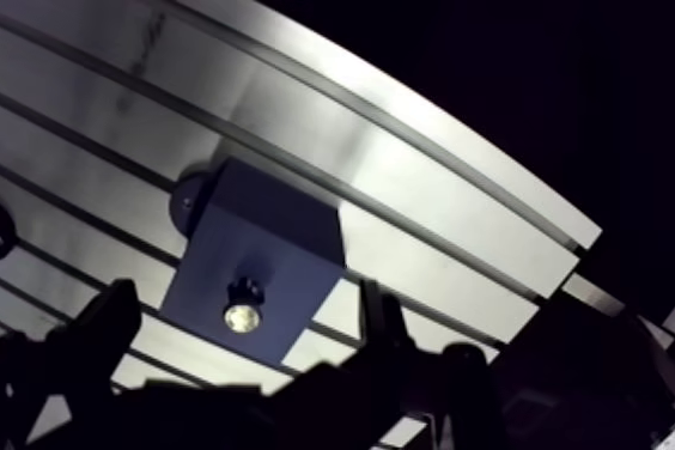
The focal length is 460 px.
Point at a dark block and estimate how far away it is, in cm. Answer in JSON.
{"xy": [267, 233], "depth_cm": 21.4}
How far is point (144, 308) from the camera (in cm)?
32.1
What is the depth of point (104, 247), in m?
0.293
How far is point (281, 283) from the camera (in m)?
0.226
